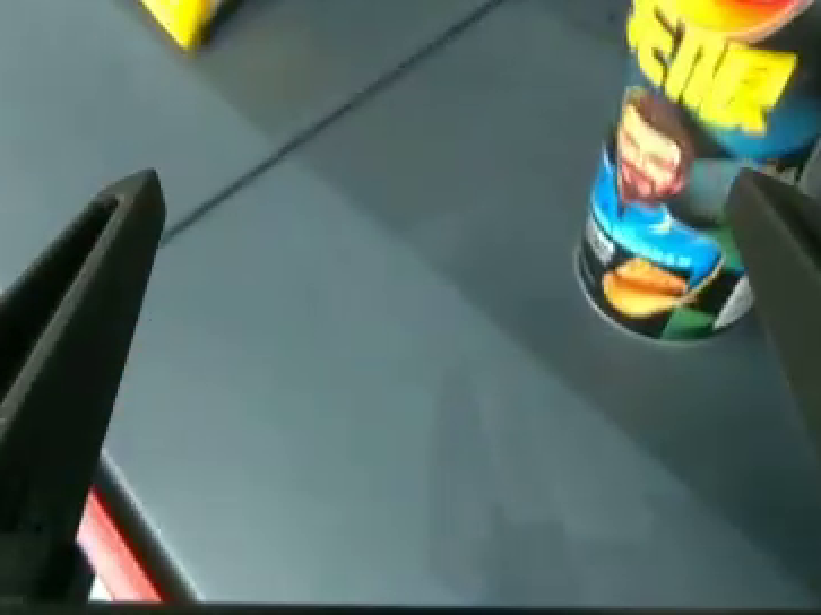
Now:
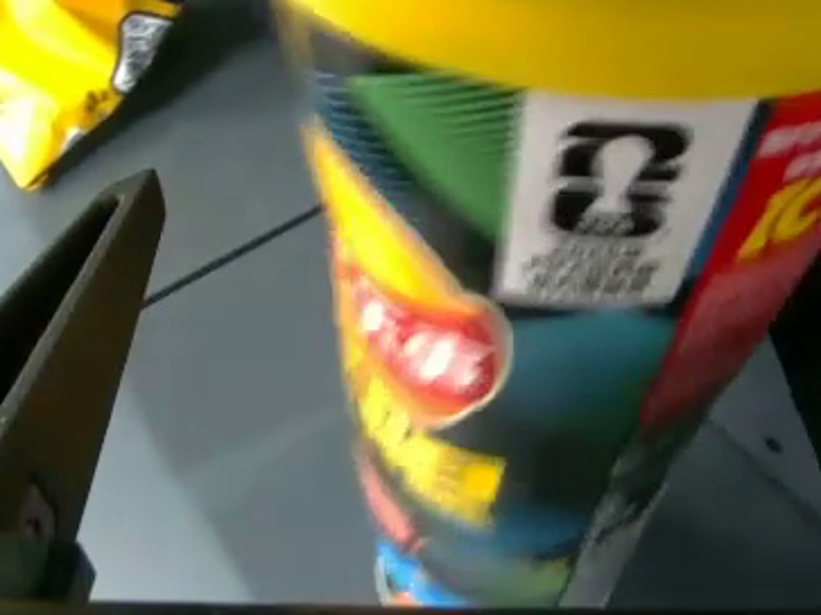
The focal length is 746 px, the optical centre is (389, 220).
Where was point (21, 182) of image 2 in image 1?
[182, 42]
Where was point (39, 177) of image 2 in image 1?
[195, 37]
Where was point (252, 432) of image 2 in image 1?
[451, 205]
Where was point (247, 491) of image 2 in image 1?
[463, 245]
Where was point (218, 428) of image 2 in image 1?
[423, 206]
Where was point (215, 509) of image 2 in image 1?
[442, 260]
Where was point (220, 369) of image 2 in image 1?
[408, 164]
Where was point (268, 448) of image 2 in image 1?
[468, 214]
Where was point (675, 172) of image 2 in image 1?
out of view
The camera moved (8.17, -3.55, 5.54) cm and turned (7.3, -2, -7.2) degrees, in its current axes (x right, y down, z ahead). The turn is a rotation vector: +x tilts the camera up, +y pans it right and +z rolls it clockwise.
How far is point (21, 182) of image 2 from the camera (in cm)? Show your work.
Same point in image 1: (182, 42)
Lens distortion: small
Without the rotation = (182, 42) rotated by (-7.3, 2, 7.2) degrees = (232, 119)
Disparity in x = 232 - 21 = 211 px
Pixels from centre = 232 - 389 = -157 px
Depth = (focal length * move right - pixels from centre * move ahead) / disparity = (746 * 8.17 - (-157) * 5.54) / 211 = (6094.82 - (-869.78)) / 211 = 6964.6 / 211 = 33.0 cm
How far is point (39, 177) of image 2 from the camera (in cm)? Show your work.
Same point in image 1: (195, 37)
Lens distortion: small
Without the rotation = (195, 37) rotated by (-7.3, 2, 7.2) degrees = (245, 116)
Disparity in x = 245 - 39 = 206 px
Pixels from centre = 245 - 389 = -144 px
Depth = (focal length * move right - pixels from centre * move ahead) / disparity = (746 * 8.17 - (-144) * 5.54) / 206 = (6094.82 - (-797.76)) / 206 = 6892.58 / 206 = 33.5 cm
